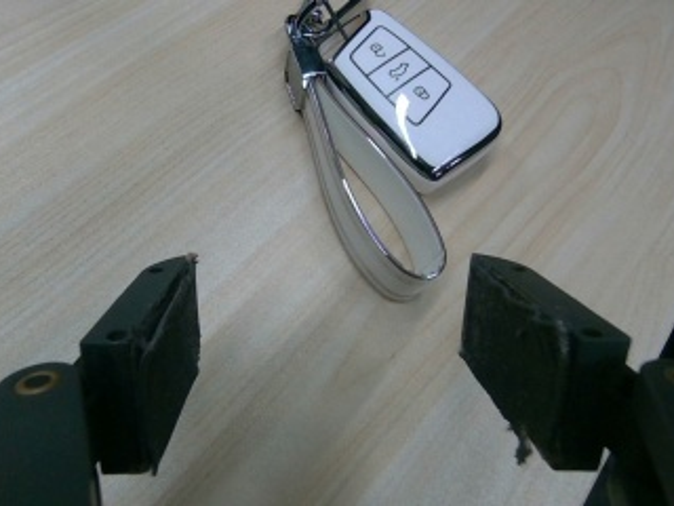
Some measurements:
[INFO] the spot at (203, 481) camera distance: 10.8 cm
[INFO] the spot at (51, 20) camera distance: 15.6 cm
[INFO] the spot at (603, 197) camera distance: 16.9 cm
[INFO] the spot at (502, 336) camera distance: 8.7 cm
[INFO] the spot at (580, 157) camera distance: 17.5 cm
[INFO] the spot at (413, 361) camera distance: 13.1 cm
